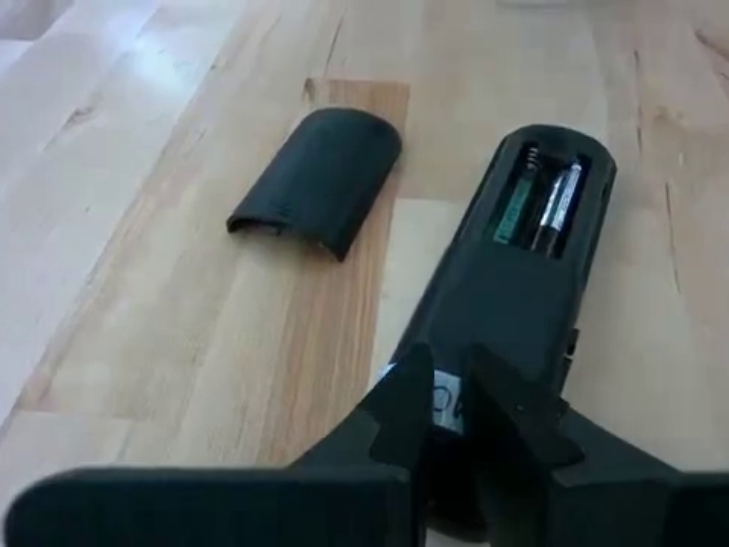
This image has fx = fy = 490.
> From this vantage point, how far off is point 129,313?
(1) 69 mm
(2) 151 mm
2
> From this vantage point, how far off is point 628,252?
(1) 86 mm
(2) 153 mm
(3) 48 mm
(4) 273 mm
2
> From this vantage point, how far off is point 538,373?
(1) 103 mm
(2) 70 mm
1
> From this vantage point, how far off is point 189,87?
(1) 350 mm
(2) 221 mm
2
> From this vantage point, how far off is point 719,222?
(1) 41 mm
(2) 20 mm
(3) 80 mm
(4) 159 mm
4
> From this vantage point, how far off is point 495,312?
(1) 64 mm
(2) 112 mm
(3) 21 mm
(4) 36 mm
2
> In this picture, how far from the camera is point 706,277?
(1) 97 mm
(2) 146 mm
2
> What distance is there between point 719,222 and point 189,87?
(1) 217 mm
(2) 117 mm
1
